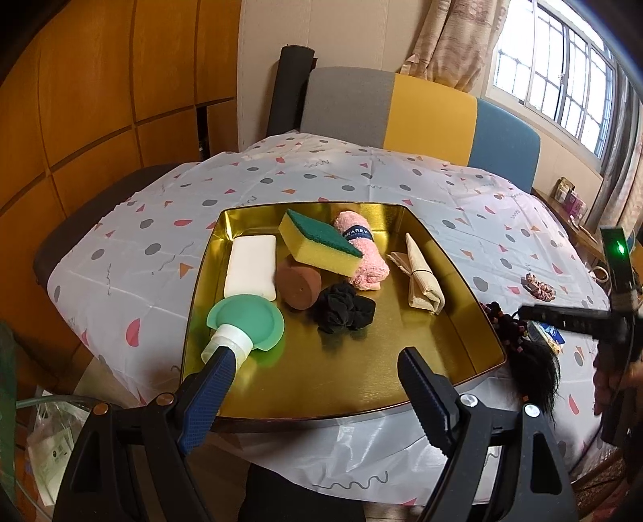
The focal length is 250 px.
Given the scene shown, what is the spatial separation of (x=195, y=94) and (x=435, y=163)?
1.115 m

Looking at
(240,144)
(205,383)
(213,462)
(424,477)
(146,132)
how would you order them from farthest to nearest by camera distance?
(240,144) → (146,132) → (213,462) → (424,477) → (205,383)

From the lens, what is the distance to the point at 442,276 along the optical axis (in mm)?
278

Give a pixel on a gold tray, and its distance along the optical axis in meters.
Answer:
(442,341), 0.244 meters

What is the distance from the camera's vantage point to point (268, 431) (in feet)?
0.557

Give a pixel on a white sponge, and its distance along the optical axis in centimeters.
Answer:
(251,266), 28.0 centimeters

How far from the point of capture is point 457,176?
720mm

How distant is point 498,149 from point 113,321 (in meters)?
1.316

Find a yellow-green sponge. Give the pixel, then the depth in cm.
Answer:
[319, 243], 23.3 cm

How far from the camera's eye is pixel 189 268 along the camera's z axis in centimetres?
30.3

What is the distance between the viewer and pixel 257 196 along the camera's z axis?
0.451m

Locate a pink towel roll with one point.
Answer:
(371,269)

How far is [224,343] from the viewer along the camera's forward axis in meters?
0.189

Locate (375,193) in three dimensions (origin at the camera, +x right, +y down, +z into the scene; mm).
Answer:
(126, -185, 493)

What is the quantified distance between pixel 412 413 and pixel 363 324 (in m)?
0.102

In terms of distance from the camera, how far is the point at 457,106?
0.713 meters

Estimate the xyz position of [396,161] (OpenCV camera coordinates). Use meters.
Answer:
(0.238, -0.354, 0.647)

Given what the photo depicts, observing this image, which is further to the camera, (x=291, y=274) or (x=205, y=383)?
(x=291, y=274)

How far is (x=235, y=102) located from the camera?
1131 mm

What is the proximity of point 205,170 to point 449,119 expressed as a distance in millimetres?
950

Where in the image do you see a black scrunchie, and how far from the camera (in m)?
[344, 307], 0.229 m

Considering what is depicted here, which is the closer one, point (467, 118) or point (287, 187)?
point (287, 187)

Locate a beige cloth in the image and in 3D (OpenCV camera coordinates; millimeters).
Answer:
(422, 276), at (120, -4, 260)
